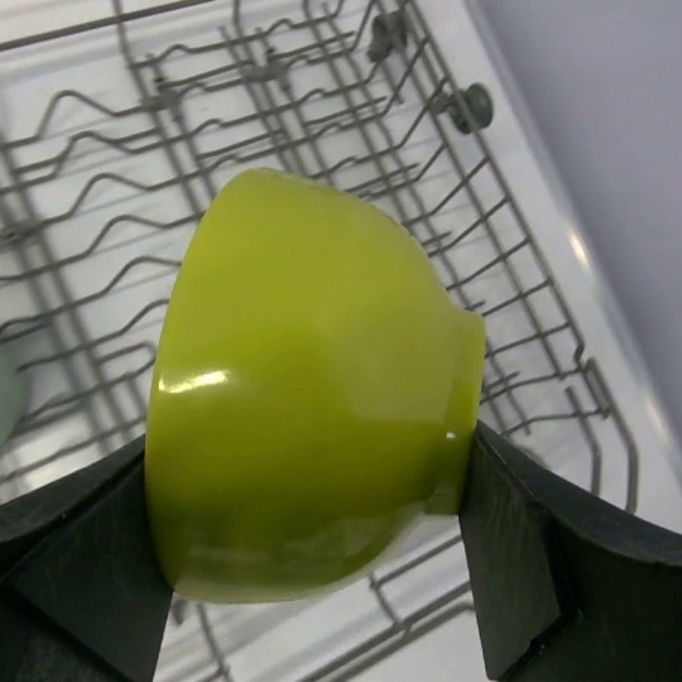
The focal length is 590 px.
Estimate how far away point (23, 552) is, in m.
0.07
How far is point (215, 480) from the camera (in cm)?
10.5
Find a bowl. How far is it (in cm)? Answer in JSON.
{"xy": [318, 375], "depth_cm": 10.6}
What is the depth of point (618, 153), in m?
0.47
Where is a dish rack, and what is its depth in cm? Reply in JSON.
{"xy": [41, 168], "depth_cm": 39.2}
